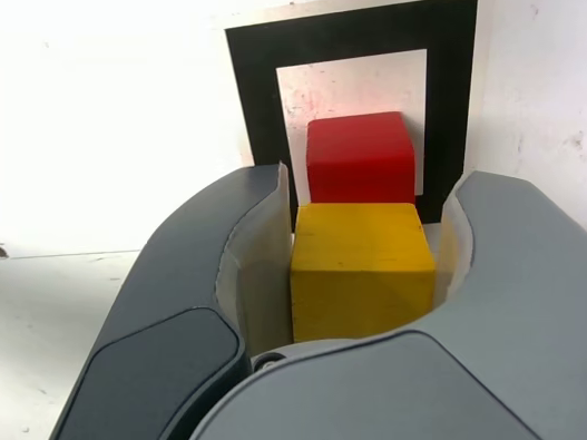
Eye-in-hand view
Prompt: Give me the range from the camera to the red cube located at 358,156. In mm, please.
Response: The red cube located at 358,156 appears at a camera distance of 162 mm.

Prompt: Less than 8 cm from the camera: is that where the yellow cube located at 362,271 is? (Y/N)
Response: N

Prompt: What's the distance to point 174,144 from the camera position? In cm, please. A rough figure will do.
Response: Point 174,144 appears at a camera distance of 20 cm.

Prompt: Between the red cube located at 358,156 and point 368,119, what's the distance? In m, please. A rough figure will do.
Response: The red cube located at 358,156 and point 368,119 are 0.03 m apart.

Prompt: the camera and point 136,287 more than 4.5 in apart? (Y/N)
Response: N

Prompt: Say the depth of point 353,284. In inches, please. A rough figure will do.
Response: In camera coordinates, point 353,284 has a depth of 5 in.

